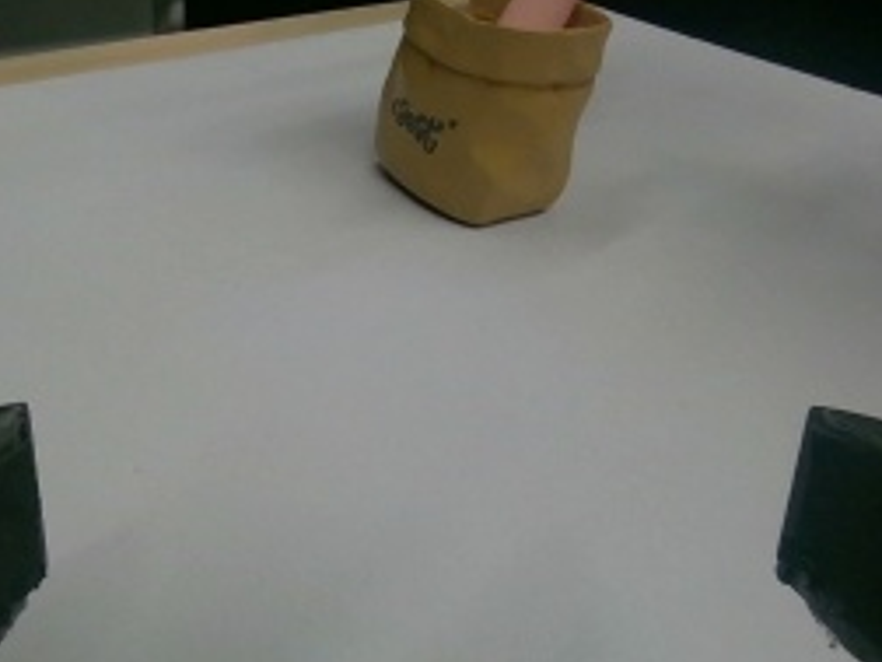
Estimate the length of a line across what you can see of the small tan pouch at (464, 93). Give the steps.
Real size ≈ 7.6 cm
Endpoints: (391, 73), (576, 125)
Size in pixels = √((576 - 391)² + (125 - 73)²) = 192 px
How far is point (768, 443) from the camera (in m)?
0.229
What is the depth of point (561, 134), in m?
0.294
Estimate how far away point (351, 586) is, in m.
0.172
